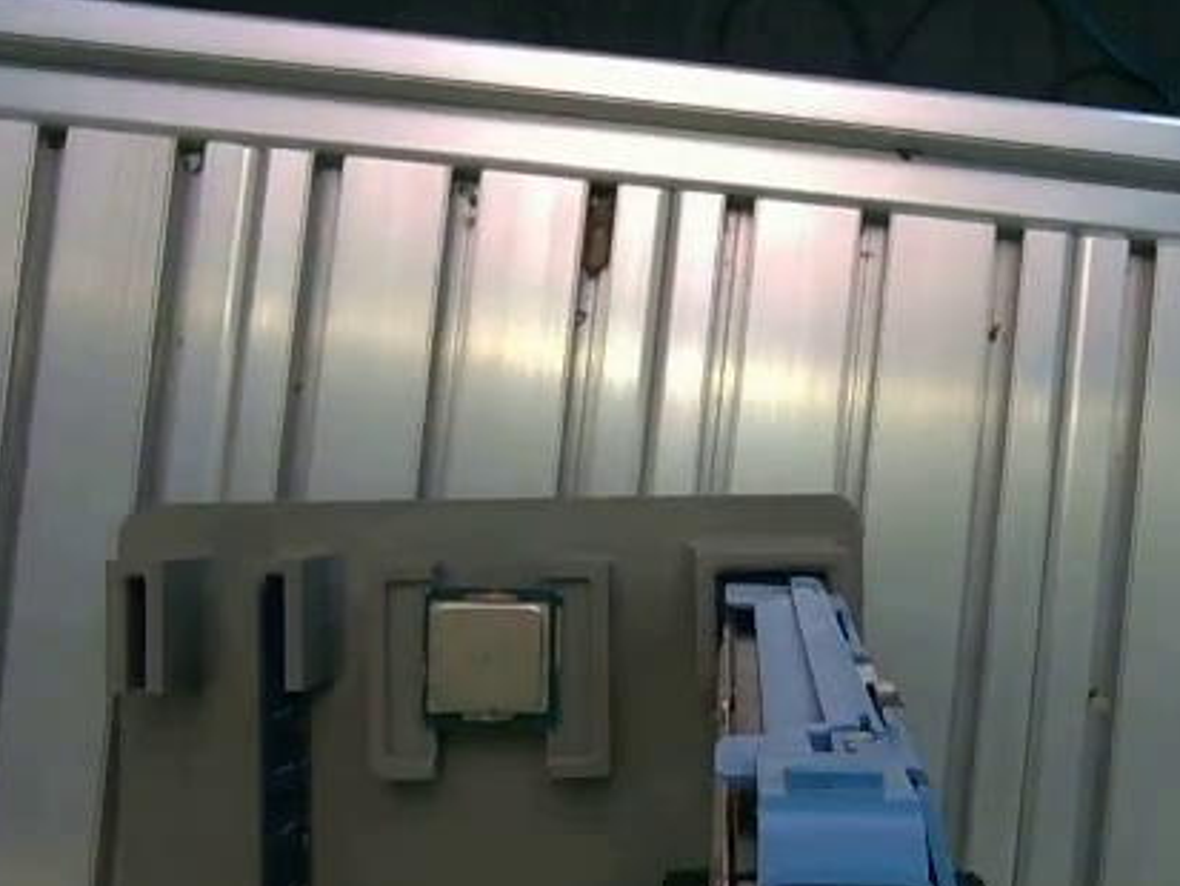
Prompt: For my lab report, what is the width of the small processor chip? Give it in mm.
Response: 33

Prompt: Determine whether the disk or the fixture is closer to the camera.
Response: disk

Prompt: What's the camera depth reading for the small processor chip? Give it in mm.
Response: 304

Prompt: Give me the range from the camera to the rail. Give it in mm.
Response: 329

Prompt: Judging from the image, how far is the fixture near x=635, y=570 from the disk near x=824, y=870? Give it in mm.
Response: 201

